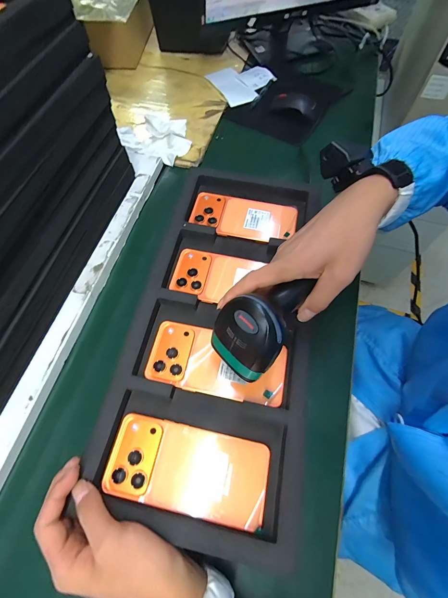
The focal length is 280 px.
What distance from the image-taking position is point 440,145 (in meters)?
0.299

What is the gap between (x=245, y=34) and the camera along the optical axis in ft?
2.404

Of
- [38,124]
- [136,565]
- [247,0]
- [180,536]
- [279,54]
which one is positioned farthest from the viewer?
[279,54]

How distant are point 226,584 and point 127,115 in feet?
2.600

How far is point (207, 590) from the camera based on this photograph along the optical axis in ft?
0.807

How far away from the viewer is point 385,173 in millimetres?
278

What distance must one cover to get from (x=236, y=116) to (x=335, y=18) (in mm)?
444

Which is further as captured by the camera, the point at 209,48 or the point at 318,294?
the point at 209,48

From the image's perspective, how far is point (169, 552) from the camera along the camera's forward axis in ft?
0.812

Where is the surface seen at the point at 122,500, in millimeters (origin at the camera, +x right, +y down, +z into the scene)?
(-99, 197, 275)

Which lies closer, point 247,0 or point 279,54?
point 247,0

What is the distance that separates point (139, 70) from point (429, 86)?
67.1 cm

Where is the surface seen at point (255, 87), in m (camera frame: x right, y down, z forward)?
(0.079, -0.519, 0.693)

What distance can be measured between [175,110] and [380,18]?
26.79 inches

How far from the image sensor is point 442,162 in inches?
11.74

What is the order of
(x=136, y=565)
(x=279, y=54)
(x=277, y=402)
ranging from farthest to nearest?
(x=279, y=54)
(x=277, y=402)
(x=136, y=565)

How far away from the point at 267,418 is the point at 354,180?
27.6 cm

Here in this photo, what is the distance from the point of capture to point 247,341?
257mm

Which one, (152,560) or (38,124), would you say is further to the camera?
(38,124)

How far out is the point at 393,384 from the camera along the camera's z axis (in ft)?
1.434

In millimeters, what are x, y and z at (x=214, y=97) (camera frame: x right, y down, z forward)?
(-22, -471, 661)

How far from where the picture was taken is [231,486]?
285 millimetres

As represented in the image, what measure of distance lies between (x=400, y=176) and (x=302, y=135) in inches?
18.08
